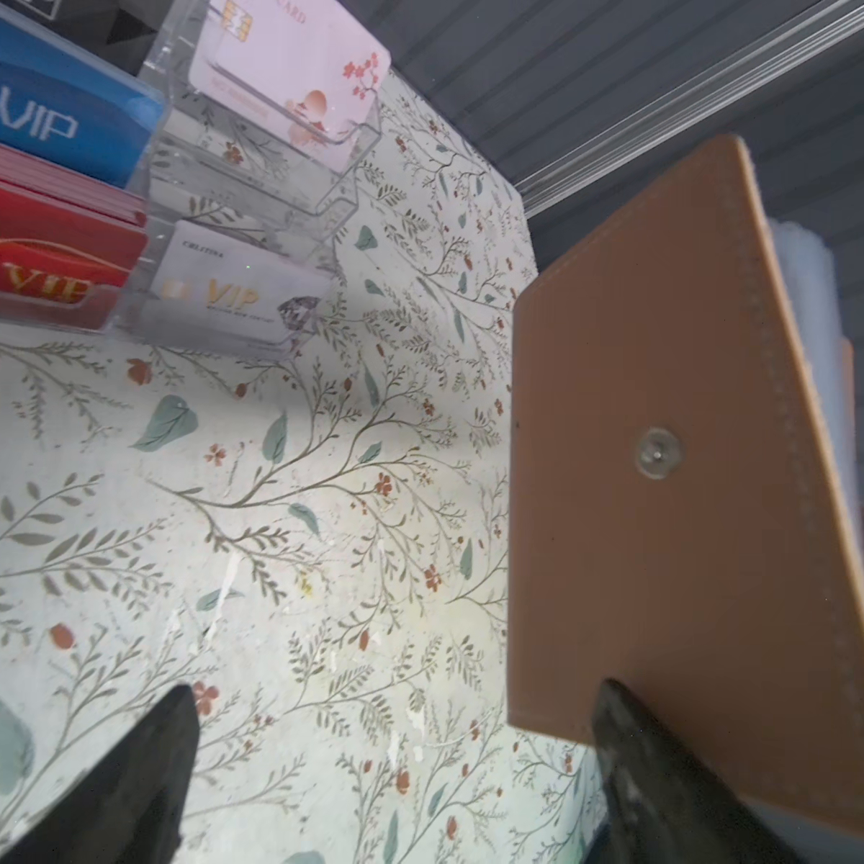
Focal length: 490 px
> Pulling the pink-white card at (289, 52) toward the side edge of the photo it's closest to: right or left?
Left
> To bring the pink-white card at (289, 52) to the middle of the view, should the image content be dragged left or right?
Right
